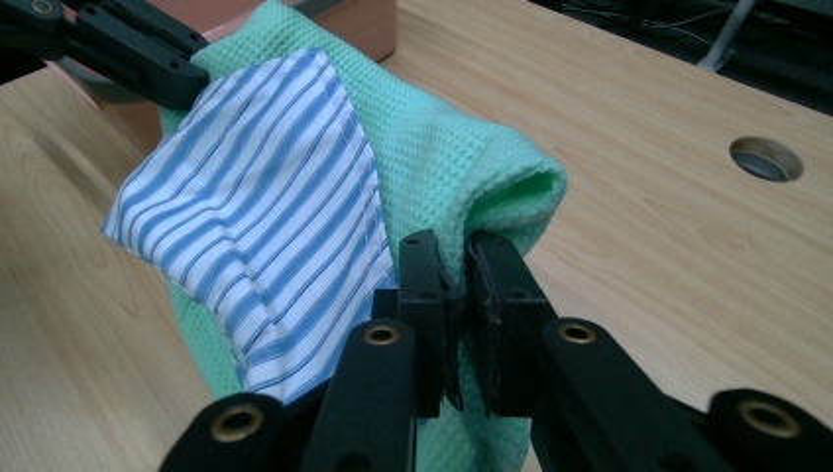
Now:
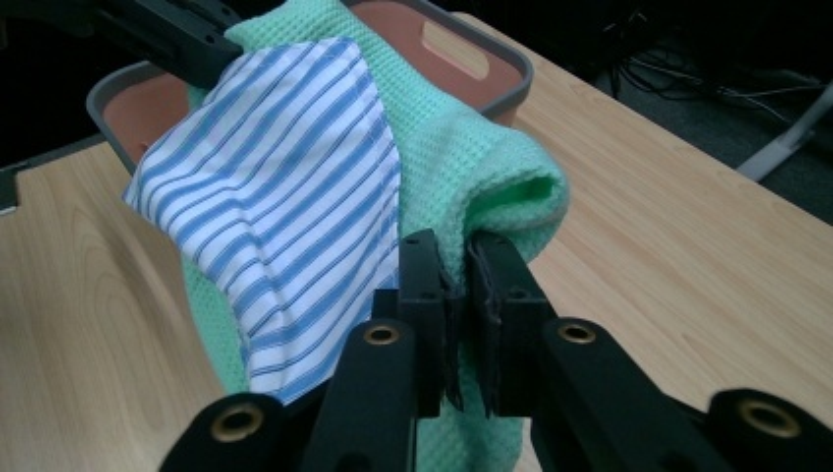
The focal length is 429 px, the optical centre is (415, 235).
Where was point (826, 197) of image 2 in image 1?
hidden
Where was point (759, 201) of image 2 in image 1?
[624, 49]
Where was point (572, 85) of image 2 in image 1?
out of view
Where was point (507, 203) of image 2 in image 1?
moved
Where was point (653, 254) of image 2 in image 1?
[531, 96]
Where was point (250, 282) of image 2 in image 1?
moved
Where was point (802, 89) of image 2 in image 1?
[718, 12]
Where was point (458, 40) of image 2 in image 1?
out of view
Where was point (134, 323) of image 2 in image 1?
[75, 199]
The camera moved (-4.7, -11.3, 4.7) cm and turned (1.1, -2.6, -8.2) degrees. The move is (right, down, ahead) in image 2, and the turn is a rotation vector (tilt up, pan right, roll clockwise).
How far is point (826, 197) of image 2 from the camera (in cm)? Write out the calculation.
In image 1: hidden, so can't triangulate
Estimated depth ≈ 129.7 cm
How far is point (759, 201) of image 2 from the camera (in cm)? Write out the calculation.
In image 1: (624, 49)
Lens distortion: small
Corrected for the turn = (624, 49) rotated by (-1.1, 2.6, 8.2) degrees = (671, 88)
Shift in y = 88 - 201 = -113 px
Pixels from centre = 88 - 235 = -147 px
Depth = (focal length × move down - pixels from centre × move ahead) / shift = (429 × (-11.3) - (-147) × 4.7) / (-113) = (-4847.7 - (-690.9)) / (-113) = -4156.8 / (-113) = 36.8 cm
